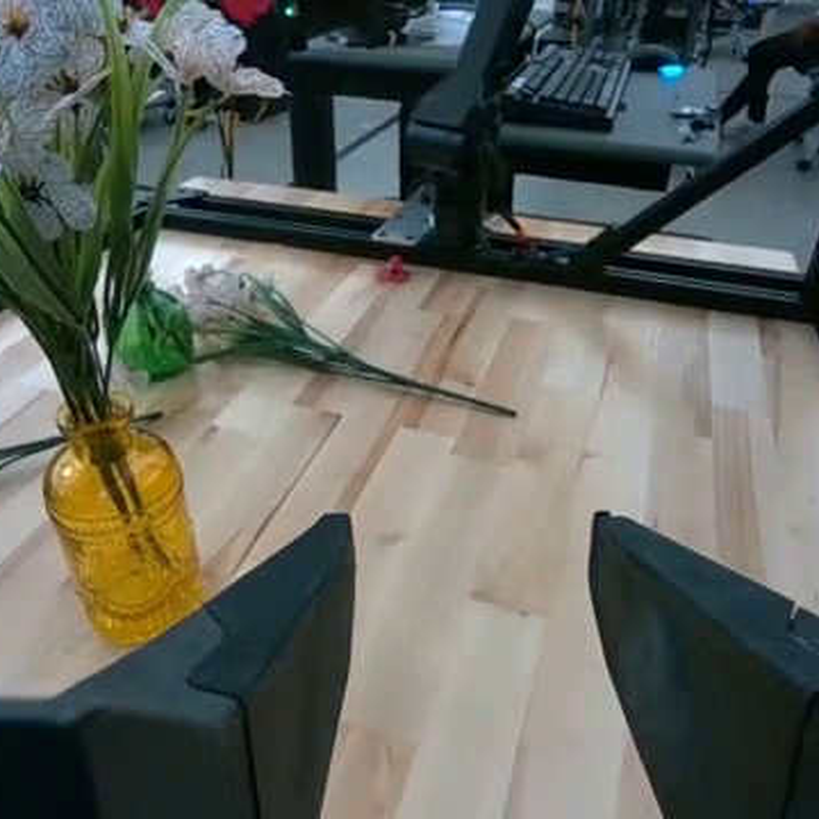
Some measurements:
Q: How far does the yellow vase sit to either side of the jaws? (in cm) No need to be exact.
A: 15 left
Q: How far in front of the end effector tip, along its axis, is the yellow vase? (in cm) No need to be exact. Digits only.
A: 21
